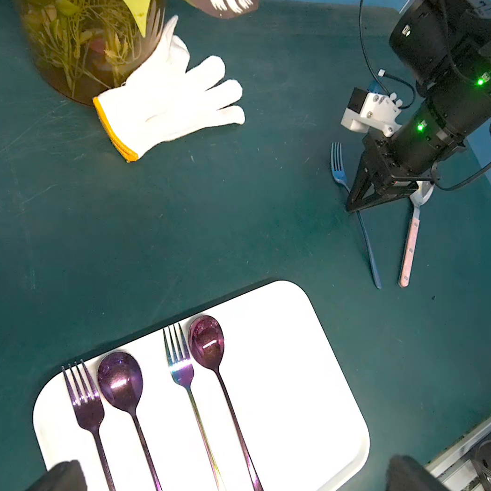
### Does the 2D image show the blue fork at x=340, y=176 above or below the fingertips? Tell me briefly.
The blue fork at x=340, y=176 appears above the fingertips in the 2D image.

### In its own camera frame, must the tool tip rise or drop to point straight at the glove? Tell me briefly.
Go up to aim at the glove.

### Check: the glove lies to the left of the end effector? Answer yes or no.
Yes

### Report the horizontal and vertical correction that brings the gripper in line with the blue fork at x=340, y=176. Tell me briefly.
It needs 15.4cm to the right and 0.9cm up.

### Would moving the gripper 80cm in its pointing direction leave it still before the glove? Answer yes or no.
No

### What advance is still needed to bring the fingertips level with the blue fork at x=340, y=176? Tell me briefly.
I'd say 41.6cm.

